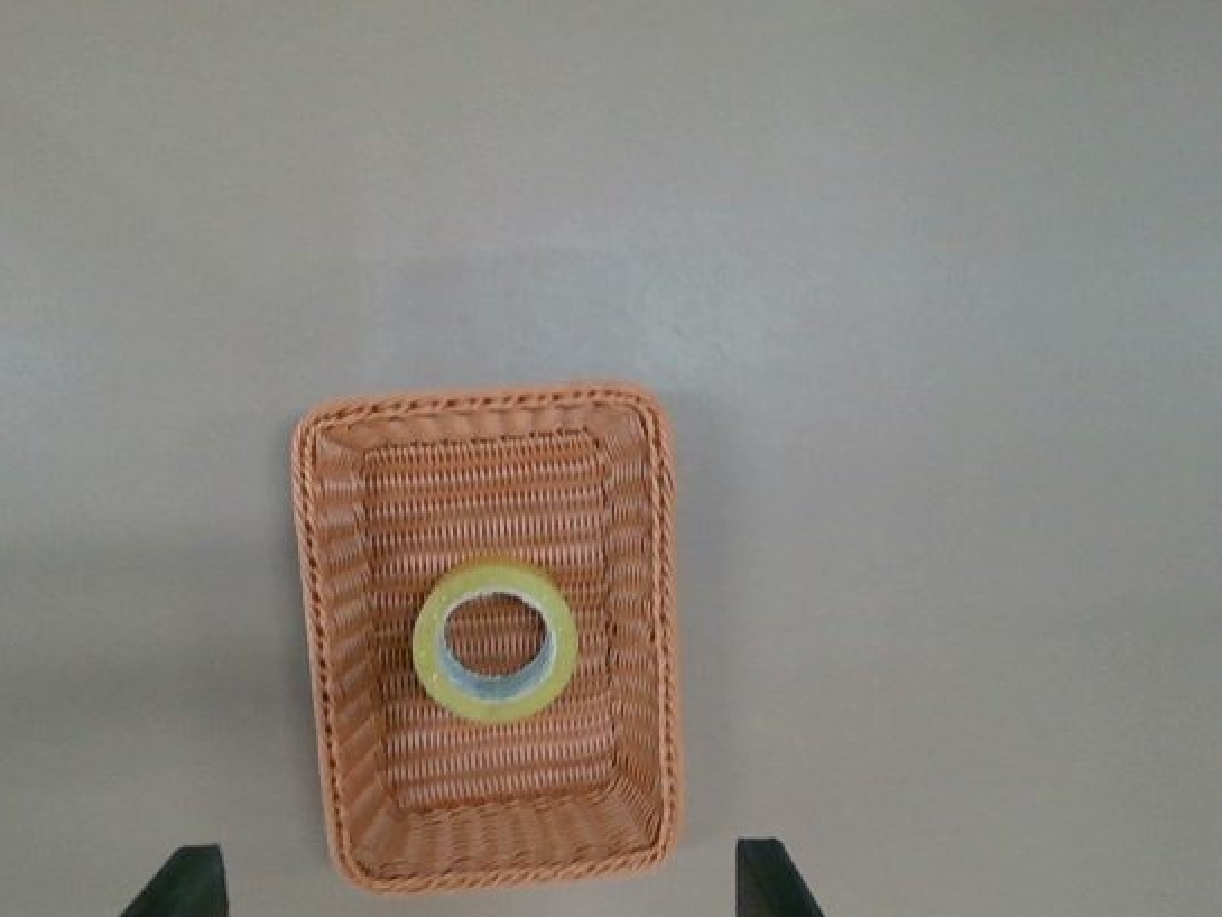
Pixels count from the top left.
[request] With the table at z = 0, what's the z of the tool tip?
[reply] 463 mm
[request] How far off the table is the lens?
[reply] 617 mm
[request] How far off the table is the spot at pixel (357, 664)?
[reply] 19 mm
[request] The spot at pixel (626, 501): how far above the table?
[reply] 24 mm
